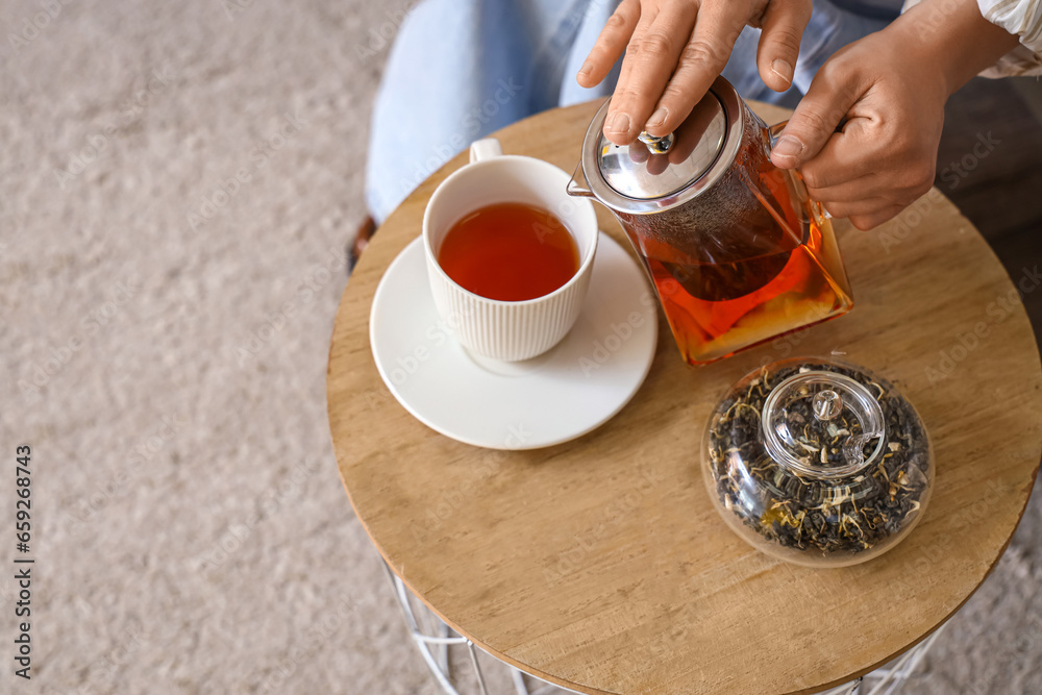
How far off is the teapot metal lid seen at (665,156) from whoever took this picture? About 0.503 meters.
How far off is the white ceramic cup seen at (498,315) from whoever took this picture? About 0.551 meters.
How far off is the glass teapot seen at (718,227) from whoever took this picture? About 0.526 meters.
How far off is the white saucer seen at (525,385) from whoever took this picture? About 0.603 meters.
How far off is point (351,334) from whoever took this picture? About 0.639 meters.
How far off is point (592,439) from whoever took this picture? About 0.604 meters.
